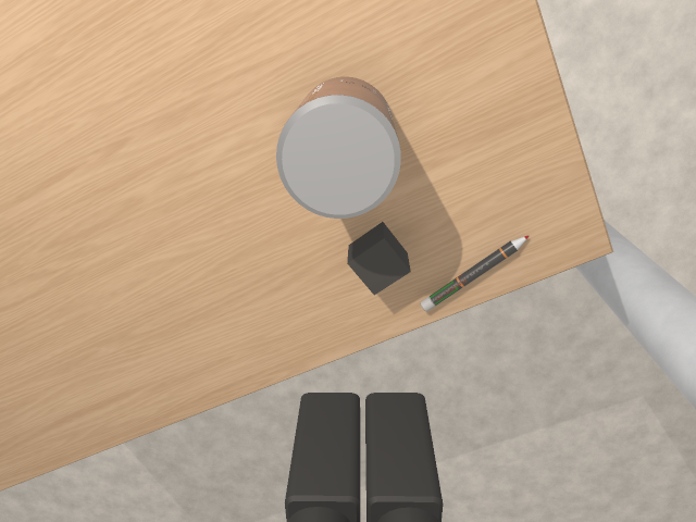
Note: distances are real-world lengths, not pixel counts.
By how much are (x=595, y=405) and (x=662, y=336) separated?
3.623 feet

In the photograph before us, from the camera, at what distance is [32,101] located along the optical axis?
392mm

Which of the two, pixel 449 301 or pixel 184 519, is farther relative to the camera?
pixel 184 519

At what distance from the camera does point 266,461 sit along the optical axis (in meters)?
1.718

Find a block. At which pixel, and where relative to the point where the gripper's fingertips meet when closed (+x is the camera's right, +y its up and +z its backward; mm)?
[378,259], offset (22, 30, -313)

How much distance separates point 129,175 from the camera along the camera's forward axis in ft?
1.363

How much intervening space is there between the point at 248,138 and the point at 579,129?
1050 millimetres

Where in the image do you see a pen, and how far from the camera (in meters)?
(472, 273), 0.433 meters

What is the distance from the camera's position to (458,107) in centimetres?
38.3

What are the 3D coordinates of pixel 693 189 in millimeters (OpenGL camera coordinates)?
(868, 179, -1259)

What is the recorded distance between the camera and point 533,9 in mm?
353

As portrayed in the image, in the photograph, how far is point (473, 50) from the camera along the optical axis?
0.366 m

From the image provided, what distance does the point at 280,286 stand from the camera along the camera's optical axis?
0.456 metres

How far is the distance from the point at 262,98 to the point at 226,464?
1.621 m

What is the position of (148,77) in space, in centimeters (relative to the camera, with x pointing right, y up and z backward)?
(-15.2, 14.0, -38.1)

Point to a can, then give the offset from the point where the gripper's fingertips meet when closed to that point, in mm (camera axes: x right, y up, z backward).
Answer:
(339,149), offset (-7, 93, -202)

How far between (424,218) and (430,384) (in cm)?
121.9

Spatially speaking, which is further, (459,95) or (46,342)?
(46,342)

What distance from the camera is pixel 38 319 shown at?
0.481 meters

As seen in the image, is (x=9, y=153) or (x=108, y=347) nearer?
(x=9, y=153)
